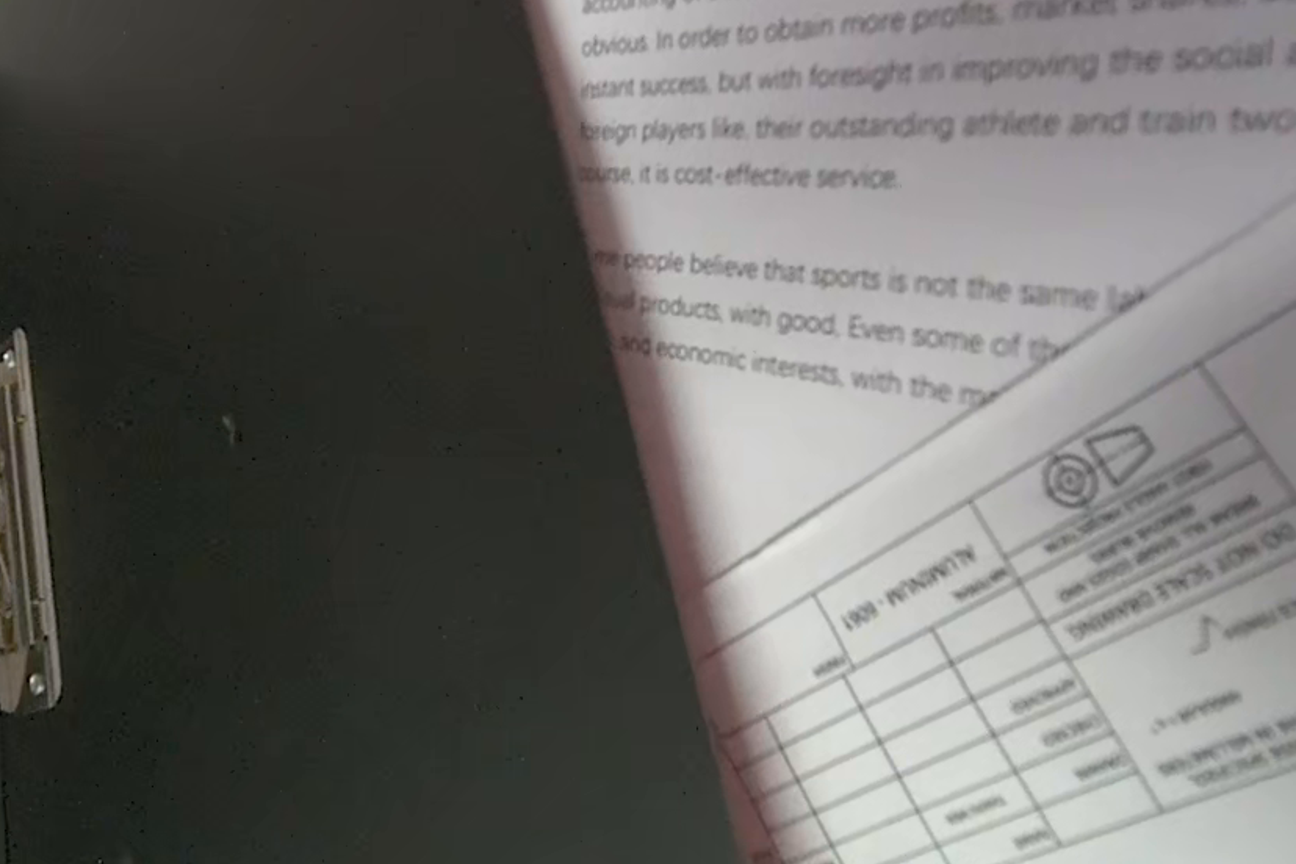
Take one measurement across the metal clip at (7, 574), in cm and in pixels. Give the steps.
Physical span ≈ 10.4 cm
Endpoints: (6, 345), (8, 712)
Span in pixels = √((8 − 6)² + (712 − 345)²) = 367 px
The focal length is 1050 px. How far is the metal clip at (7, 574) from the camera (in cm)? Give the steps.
Depth = focal length × physical span ÷ span in pixels = 1050 × 10.4 ÷ 367 = 29.8 cm
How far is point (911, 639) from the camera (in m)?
0.140
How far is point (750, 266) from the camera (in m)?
0.152
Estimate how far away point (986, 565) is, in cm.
13.3
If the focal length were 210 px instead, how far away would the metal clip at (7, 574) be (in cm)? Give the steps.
Depth = focal length × physical span ÷ span in pixels = 210 × 10.4 ÷ 367 = 6.0 cm
